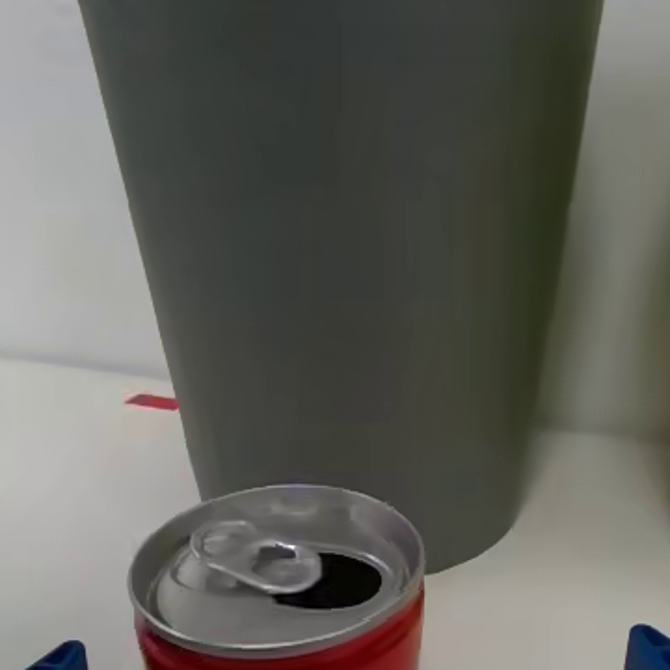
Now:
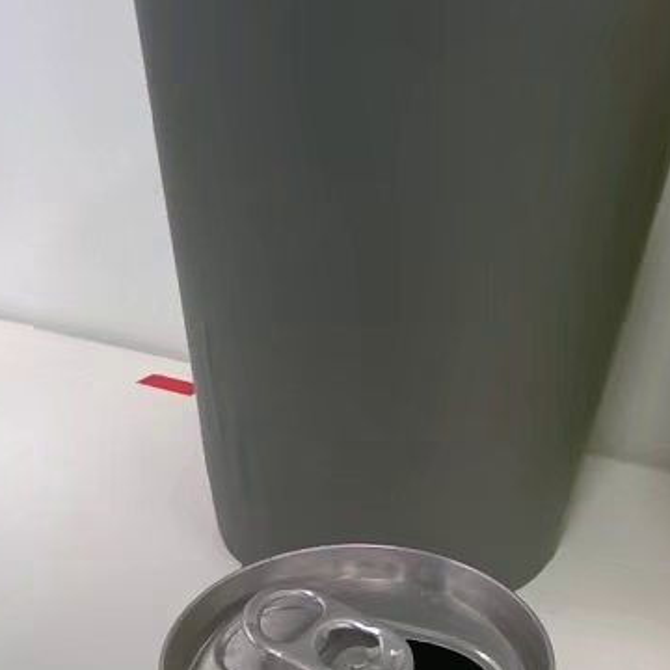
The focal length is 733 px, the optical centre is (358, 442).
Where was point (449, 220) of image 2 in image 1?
[376, 224]
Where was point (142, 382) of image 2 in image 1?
[129, 401]
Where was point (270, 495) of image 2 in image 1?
[249, 483]
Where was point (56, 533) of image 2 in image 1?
[60, 538]
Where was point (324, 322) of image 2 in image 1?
[279, 322]
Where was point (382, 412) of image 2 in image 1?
[338, 397]
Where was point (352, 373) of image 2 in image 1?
[308, 364]
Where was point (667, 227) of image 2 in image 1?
[593, 216]
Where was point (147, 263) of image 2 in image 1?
[125, 290]
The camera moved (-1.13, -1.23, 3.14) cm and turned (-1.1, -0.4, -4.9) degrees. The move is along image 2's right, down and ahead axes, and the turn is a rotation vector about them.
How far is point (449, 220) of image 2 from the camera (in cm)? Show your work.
Same point in image 1: (376, 224)
Lens distortion: small
Without the rotation = (376, 224) rotated by (1.1, 0.4, 4.9) degrees = (401, 211)
Parallax in x = 401 - 449 = -48 px
Pixels from centre = 401 - 358 = 43 px
Depth = (focal length * move right - pixels from centre * move ahead) / parallax = (733 * (-1.13) - 43 * 3.14) / (-48) = (-828.29 - 135.02) / (-48) = -963.31 / (-48) = 20.1 cm
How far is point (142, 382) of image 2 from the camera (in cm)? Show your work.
Same point in image 1: (129, 401)
Lens distortion: small
Without the rotation = (129, 401) rotated by (1.1, 0.4, 4.9) degrees = (139, 368)
Parallax in y = 368 - 382 = -14 px
Pixels from centre = 368 - 442 = -74 px
Depth = (focal length * move down - pixels from centre * move ahead) / parallax = (733 * (-1.23) - (-74) * 3.14) / (-14) = (-901.59 - (-232.36)) / (-14) = -669.23 / (-14) = 47.8 cm
